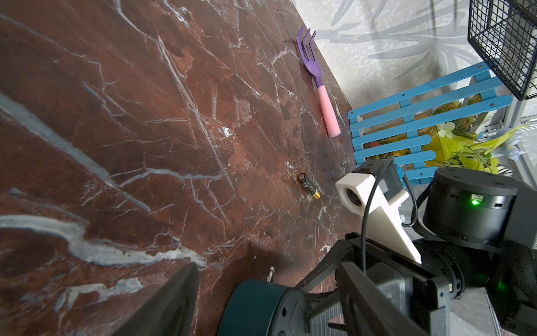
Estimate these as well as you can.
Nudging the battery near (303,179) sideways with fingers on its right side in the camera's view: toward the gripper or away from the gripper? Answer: toward the gripper
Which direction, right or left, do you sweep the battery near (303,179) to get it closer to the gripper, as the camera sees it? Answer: left
